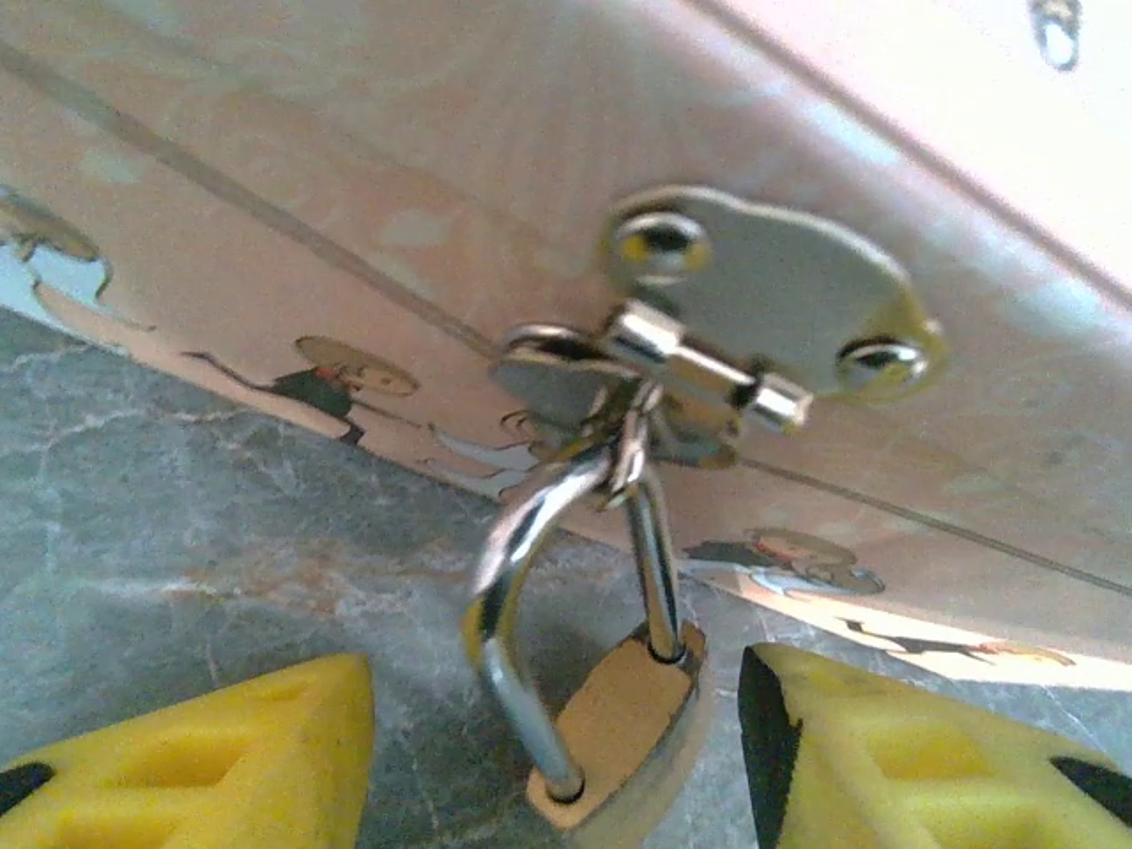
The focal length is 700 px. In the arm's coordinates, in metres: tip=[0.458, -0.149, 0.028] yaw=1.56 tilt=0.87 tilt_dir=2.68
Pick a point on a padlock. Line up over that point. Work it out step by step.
Padlock: pixel (618, 726)
Spot straight below the gripper: (566, 683)
Gap right in the picture ≈ 0.005 m
Gap up in the picture ≈ -0.005 m
Picture right, in the arm's axes = (cos(yaw), sin(yaw)) = (cos(1.56), sin(1.56)) = (0.011, 1.000)
Picture up, in the arm's axes = (-sin(yaw), cos(yaw)) = (-1.000, 0.011)
Move = gap right * picture right + gap up * picture up = 0.005 * (0.011, 1.000) + (-0.005) * (-1.000, 0.011) = (0.005, 0.005) m
Target = tip + move = (0.458, -0.149) + (0.005, 0.005) = (0.463, -0.144) m
Distance to move = sqrt(0.005^2 + 0.005^2) = 0.007 m
Already lined up (within 0.02 m)? 0.007 < 0.02, so yes
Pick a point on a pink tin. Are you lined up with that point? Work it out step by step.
Pink tin: pixel (319, 195)
Spot straight below the gripper: (566, 683)
Gap right in the picture ≈ -0.041 m
Gap up in the picture ≈ 0.033 m
Picture right, in the arm's axes = (cos(yaw), sin(yaw)) = (cos(1.56), sin(1.56)) = (0.011, 1.000)
Picture up, in the arm's axes = (-sin(yaw), cos(yaw)) = (-1.000, 0.011)
Move = gap right * picture right + gap up * picture up = -0.041 * (0.011, 1.000) + 0.033 * (-1.000, 0.011) = (-0.033, -0.041) m
Target = tip + move = (0.458, -0.149) + (-0.033, -0.041) = (0.425, -0.190) m
Distance to move = sqrt((-0.033)^2 + (-0.041)^2) = 0.053 m
Lined up (within 0.02 m)? 0.053 >= 0.02, so no
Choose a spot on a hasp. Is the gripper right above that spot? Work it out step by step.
Hasp: pixel (763, 310)
Spot straight below the gripper: (566, 683)
Gap right in the picture ≈ -0.017 m (measured in the arm's xy plane; from this camera angle, the point appears right of the landing spot)
Gap up in the picture ≈ 0.024 m
Picture right, in the arm's axes = (cos(yaw), sin(yaw)) = (cos(1.56), sin(1.56)) = (0.011, 1.000)
Picture up, in the arm's axes = (-sin(yaw), cos(yaw)) = (-1.000, 0.011)
Move = gap right * picture right + gap up * picture up = -0.017 * (0.011, 1.000) + 0.024 * (-1.000, 0.011) = (-0.024, -0.017) m
Target = tip + move = (0.458, -0.149) + (-0.024, -0.017) = (0.434, -0.166) m
Distance to move = sqrt((-0.024)^2 + (-0.017)^2) = 0.029 m
Lined up (within 0.02 m)? 0.029 >= 0.02, so no
